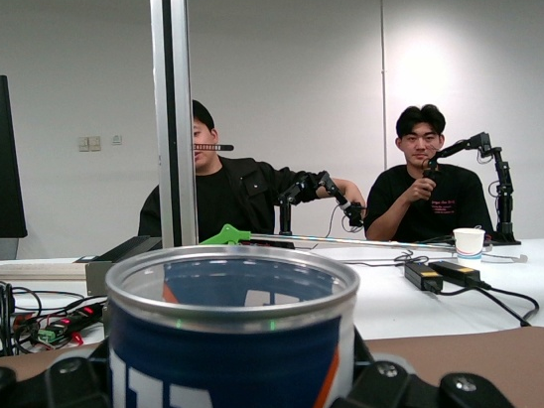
Depth of the spot at pixel (x=41, y=338) from the viewer, in cm? Just the number.
Answer:
55.6
Where along the depth axis is the can @ (x=232, y=349), counting from the camera, in cm? Just the number.
Answer:
9.0
hey which is further back, the spot at pixel (x=79, y=16) or the spot at pixel (x=465, y=368)
Answer:
spot at pixel (x=79, y=16)
I'd like the distance from the camera to the spot at pixel (x=414, y=365). (Unit: cm) Just the number.
Answer:
46.8
What's the distance from my viewpoint to the spot at pixel (x=183, y=254), in cm? Just the number.
Answer:
15.7
Estimate the distance from the camera to the spot at pixel (x=436, y=72). (Unit: cm) Just the number.
Answer:
337.3
What depth would a depth sensor at the camera report for the spot at pixel (x=384, y=155), in cm? Just the number.
Answer:
343.3
